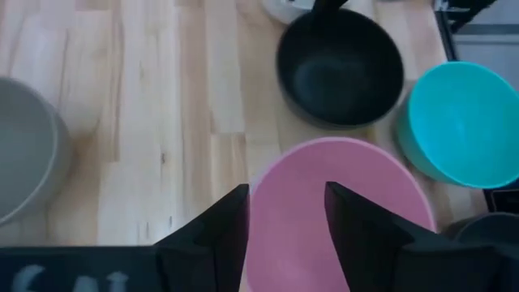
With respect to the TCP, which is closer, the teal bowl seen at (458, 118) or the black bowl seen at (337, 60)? the black bowl
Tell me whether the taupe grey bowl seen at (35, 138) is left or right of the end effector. left
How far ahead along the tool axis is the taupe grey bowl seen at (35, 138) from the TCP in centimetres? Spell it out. eighteen centimetres
